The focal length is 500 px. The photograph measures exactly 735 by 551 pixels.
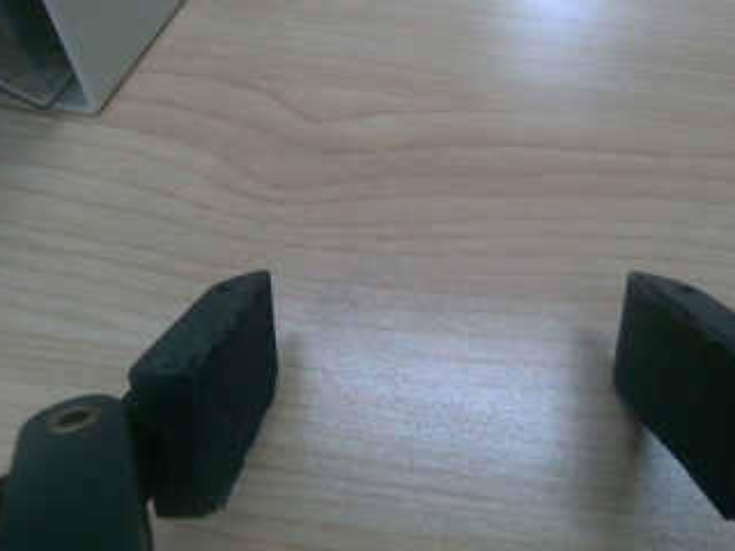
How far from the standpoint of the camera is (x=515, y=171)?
0.132m

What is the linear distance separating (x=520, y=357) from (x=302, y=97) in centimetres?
9.8

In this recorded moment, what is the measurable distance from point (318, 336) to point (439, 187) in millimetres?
51

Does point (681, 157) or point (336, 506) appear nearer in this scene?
point (336, 506)

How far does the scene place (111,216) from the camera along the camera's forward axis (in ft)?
0.437

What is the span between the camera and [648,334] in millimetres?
78

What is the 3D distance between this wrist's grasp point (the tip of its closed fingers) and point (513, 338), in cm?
1.8

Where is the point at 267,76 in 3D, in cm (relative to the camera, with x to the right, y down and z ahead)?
(-3.0, -6.1, 15.5)

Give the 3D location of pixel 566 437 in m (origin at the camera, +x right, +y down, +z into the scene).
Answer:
(0.041, 0.033, 0.099)

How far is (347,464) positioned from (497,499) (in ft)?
0.098

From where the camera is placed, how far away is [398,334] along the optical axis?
113mm

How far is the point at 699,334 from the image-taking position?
0.218 feet

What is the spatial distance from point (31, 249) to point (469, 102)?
123mm

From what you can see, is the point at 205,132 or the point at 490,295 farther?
the point at 205,132

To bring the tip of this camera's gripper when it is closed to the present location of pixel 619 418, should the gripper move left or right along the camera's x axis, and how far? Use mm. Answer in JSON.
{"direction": "right", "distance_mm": 36}

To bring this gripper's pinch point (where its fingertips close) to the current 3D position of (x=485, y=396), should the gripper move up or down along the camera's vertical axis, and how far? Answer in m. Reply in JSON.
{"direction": "down", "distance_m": 0.019}

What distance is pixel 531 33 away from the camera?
0.158 metres

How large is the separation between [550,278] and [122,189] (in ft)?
0.371

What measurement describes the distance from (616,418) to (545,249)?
4.2 centimetres

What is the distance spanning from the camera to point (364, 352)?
0.364ft

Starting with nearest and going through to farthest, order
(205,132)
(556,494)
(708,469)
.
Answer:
(708,469) < (556,494) < (205,132)

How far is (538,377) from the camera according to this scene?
4.16 inches

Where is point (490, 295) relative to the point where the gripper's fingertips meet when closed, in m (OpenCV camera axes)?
(0.012, -0.002, 0.004)

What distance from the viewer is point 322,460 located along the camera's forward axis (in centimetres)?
10.1

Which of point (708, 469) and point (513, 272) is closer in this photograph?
point (708, 469)

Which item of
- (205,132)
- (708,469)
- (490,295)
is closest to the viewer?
(708,469)

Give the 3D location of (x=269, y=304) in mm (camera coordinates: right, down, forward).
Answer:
(-17, 5, 89)
